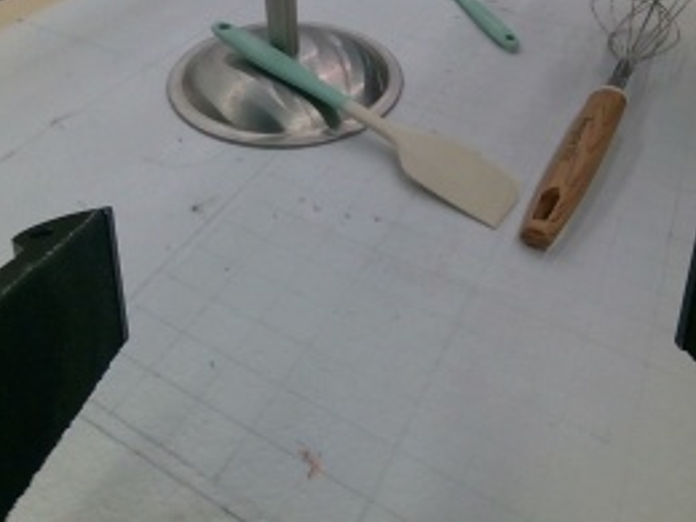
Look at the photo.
Query: Cropping in from just one edge, from which edge, top or bottom, would the handle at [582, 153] survive longer than the whisk?
Result: top
Query: In a depth image where larger numbers mean farther from the camera, which would have the larger value, the handle or the whisk?
Result: the whisk
Query: If a radar at the camera scanned the scene, which of the handle or the whisk would give the longer echo delay?
Result: the whisk
Query: If you slide a sheet of paper down over the printed photo from its top edge, which of the whisk or the handle gets hidden first?
Result: the whisk
